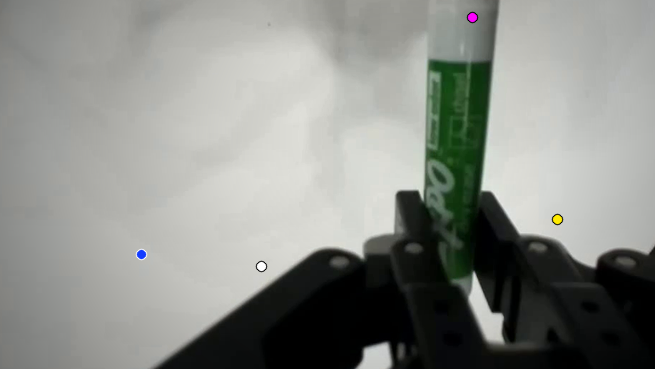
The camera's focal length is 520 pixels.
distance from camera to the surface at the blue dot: 33 centimetres
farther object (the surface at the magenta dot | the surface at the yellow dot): The surface at the yellow dot
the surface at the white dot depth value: 33 centimetres
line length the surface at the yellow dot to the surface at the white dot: 18 centimetres
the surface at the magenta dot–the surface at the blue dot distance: 26 centimetres
